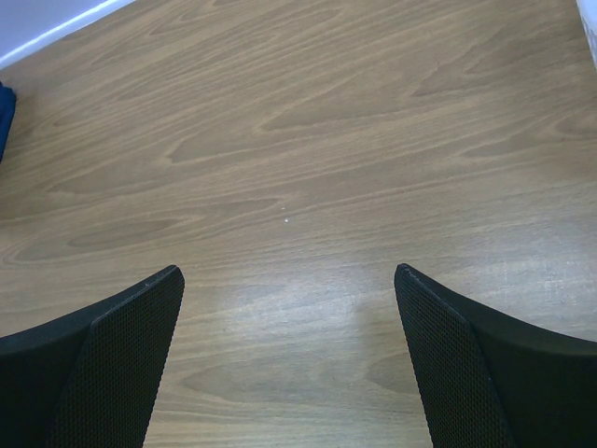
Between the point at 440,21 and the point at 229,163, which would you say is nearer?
the point at 440,21

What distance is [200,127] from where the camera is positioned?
0.363 meters

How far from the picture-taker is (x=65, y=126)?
1.501ft

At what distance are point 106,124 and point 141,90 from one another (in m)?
0.059

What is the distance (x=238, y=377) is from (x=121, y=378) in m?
0.201

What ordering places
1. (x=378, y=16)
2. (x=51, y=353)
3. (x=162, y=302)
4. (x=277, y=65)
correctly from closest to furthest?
(x=51, y=353) → (x=162, y=302) → (x=378, y=16) → (x=277, y=65)

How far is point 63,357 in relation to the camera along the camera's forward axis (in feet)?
0.249

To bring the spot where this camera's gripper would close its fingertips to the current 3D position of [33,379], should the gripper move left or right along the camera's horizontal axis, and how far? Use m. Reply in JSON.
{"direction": "left", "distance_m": 0.044}

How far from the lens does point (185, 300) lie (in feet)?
1.057

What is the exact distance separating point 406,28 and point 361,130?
0.093 meters

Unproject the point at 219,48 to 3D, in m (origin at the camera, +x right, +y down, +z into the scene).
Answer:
(-0.085, -0.185, 0.379)

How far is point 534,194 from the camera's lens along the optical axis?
0.763 feet

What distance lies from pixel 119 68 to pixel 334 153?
0.315m

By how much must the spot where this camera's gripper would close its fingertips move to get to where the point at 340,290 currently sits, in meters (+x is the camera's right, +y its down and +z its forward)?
(0.035, 0.028, 0.120)

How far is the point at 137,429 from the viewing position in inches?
4.27

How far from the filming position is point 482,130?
0.835ft

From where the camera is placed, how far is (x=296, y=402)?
0.263 meters

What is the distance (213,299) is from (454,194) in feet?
0.682

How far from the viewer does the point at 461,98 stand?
10.46 inches

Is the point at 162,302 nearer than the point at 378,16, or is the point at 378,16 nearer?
the point at 162,302

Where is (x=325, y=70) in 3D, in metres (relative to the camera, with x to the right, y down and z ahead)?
(0.021, -0.136, 0.319)

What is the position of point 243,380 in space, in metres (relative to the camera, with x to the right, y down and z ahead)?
(-0.044, 0.120, 0.283)

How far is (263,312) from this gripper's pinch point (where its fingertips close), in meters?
0.151

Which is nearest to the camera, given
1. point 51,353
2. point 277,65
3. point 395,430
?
point 51,353

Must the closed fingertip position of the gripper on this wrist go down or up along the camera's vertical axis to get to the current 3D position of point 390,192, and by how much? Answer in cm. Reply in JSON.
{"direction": "up", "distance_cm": 4.4}

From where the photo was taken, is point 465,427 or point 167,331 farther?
point 167,331

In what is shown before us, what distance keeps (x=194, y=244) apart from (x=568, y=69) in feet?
1.030
